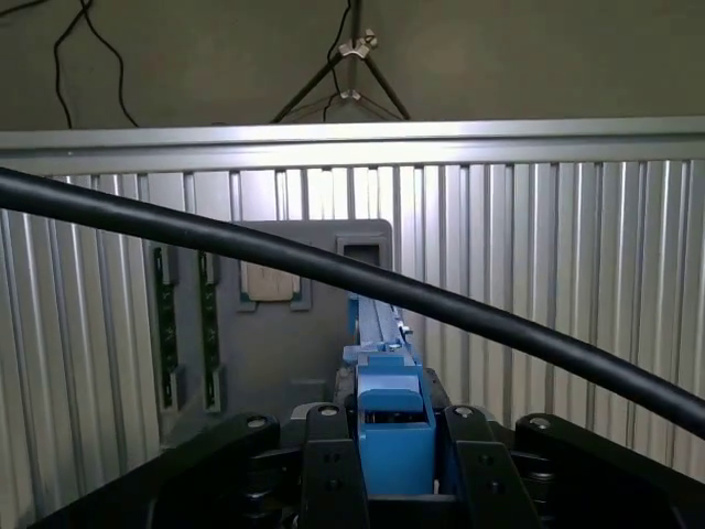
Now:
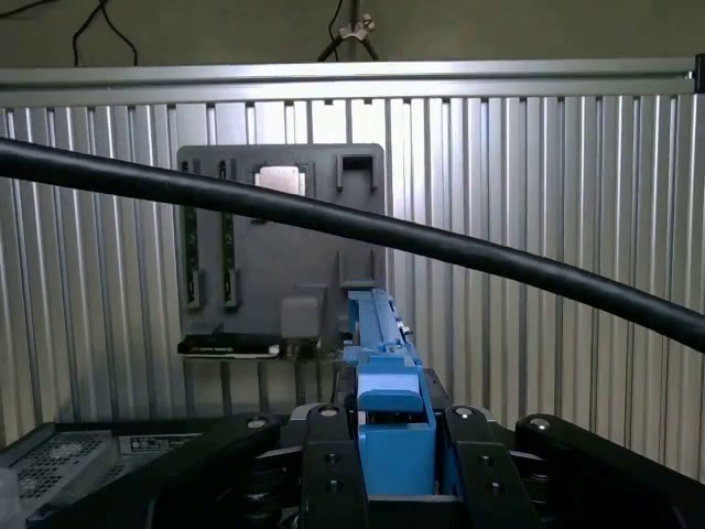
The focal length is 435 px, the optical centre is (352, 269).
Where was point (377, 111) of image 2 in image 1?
[383, 179]
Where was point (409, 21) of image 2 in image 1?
[413, 27]
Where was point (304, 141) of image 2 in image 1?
[298, 217]
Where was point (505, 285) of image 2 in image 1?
[529, 376]
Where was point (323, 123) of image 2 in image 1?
[320, 195]
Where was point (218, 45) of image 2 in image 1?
[209, 54]
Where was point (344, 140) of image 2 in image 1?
[345, 215]
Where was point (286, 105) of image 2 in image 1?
[277, 172]
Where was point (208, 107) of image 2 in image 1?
[186, 176]
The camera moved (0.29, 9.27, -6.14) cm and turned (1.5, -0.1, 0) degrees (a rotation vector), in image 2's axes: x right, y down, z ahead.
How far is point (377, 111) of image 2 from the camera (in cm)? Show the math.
In image 1: (383, 179)
Lens distortion: small
Without the rotation = (383, 179) rotated by (-1.5, 0.1, 0) degrees = (384, 191)
Disparity in y = 191 − 111 = 80 px
Pixels from centre = 191 − 269 = -78 px
Depth = (focal length × move down − pixels from centre × move ahead) ÷ disparity = (435 × 9.27 − (-78) × (-6.14)) ÷ 80 = (4032.45 − 478.92) ÷ 80 = 3553.53 ÷ 80 = 44.4 cm
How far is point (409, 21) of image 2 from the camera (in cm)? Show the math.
In image 1: (413, 27)
Lens distortion: small
Without the rotation = (413, 27) rotated by (-1.5, 0.1, 0) degrees = (413, 42)
Disparity in y = 42 − 21 = 21 px
Pixels from centre = 42 − 269 = -227 px
Depth = (focal length × move down − pixels from centre × move ahead) ÷ disparity = (435 × 9.27 − (-227) × (-6.14)) ÷ 21 = (4032.45 − 1393.78) ÷ 21 = 2638.67 ÷ 21 = 125.7 cm
